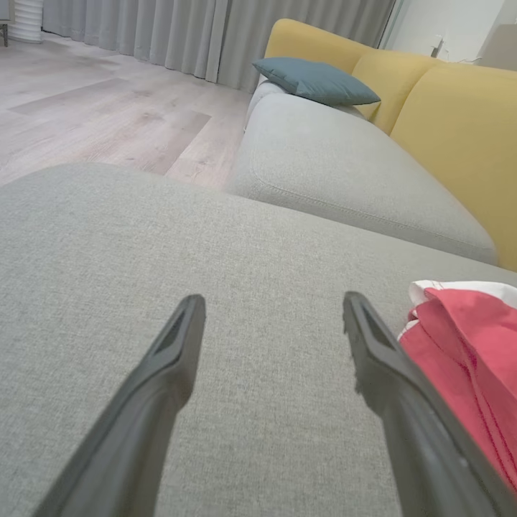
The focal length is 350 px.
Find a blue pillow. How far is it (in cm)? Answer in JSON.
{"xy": [311, 80], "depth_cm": 157.0}
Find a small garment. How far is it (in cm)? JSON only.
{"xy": [490, 342], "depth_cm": 22.6}
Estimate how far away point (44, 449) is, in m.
0.160
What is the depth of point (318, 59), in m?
2.529
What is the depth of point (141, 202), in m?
0.367
